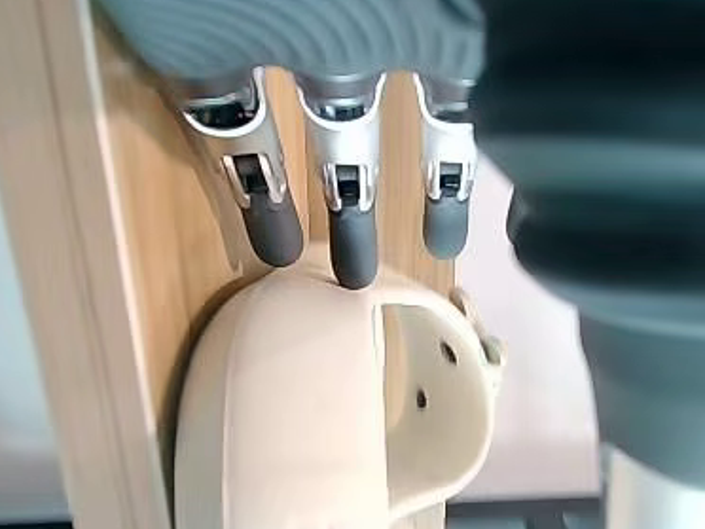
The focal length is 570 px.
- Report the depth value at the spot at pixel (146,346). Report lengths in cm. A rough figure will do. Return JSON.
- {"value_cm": 8}
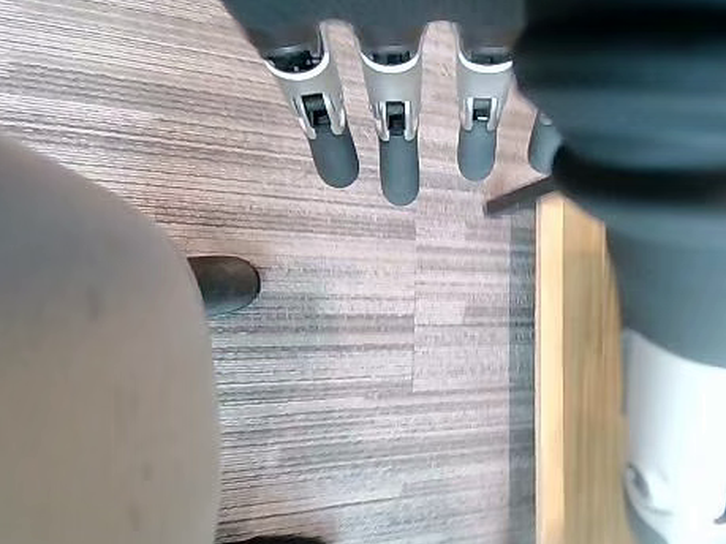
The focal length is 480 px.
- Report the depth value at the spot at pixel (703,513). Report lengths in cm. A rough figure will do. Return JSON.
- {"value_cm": 9}
